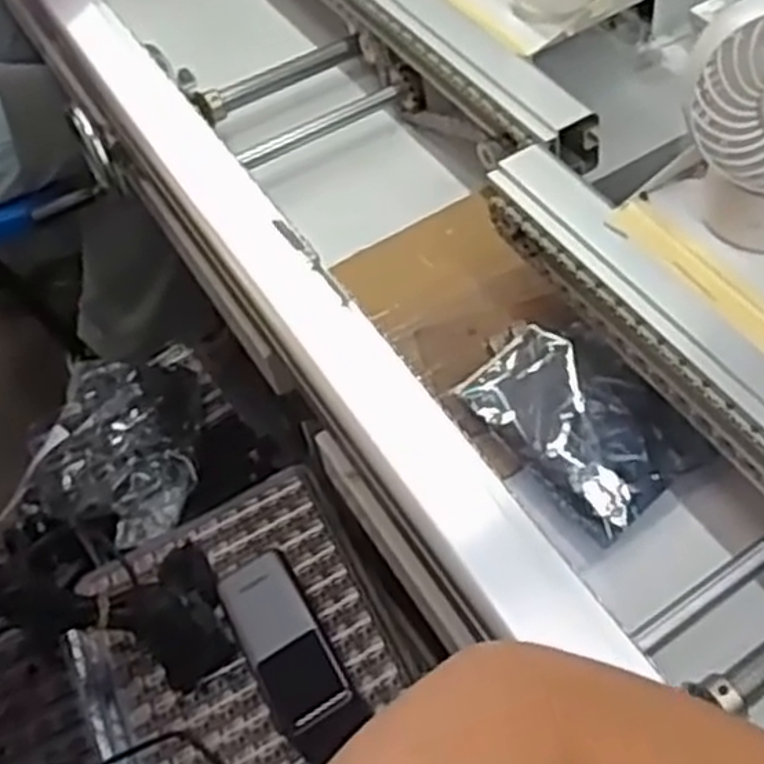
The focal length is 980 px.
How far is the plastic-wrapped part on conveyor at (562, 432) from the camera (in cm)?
63.5
